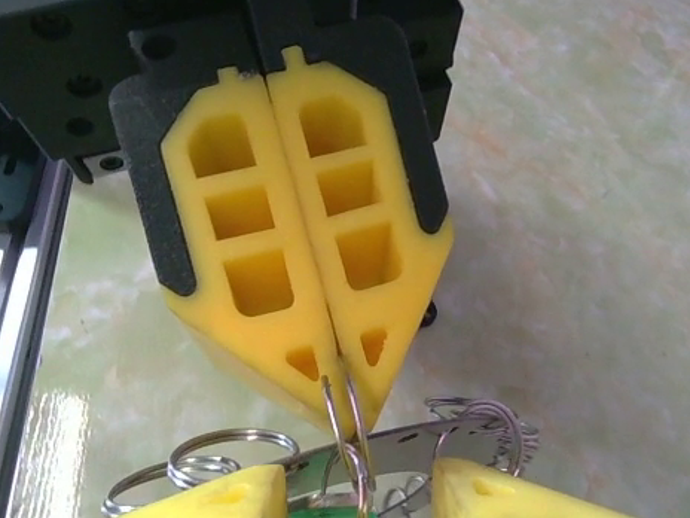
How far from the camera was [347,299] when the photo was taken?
3.80 inches

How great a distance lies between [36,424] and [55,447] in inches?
0.61

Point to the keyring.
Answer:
(348,429)

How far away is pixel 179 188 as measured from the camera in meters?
0.096

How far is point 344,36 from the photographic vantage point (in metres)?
0.103

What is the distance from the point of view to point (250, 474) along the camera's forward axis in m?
0.085

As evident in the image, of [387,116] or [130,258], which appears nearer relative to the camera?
[387,116]

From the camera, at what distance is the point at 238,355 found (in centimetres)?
9.4

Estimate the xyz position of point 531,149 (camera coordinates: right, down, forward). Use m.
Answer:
(0.138, -0.081, 0.426)

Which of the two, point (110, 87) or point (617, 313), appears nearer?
point (110, 87)

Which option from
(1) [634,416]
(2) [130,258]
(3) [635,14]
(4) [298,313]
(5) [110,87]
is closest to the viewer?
(4) [298,313]

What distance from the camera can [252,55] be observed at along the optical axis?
10.4 cm

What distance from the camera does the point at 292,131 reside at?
99mm

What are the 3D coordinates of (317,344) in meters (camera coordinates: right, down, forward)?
(-0.005, 0.014, 0.096)

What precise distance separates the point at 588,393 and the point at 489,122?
22.0 cm

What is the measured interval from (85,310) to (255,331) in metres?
0.248

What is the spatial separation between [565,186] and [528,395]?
169 millimetres

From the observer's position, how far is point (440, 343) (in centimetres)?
32.0
